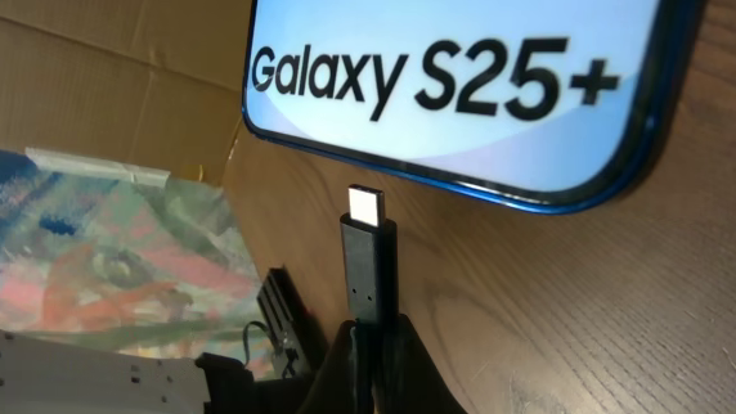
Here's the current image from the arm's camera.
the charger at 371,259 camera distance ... 0.090 meters
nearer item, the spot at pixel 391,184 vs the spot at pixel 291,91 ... The spot at pixel 291,91
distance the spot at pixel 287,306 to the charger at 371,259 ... 0.483 meters
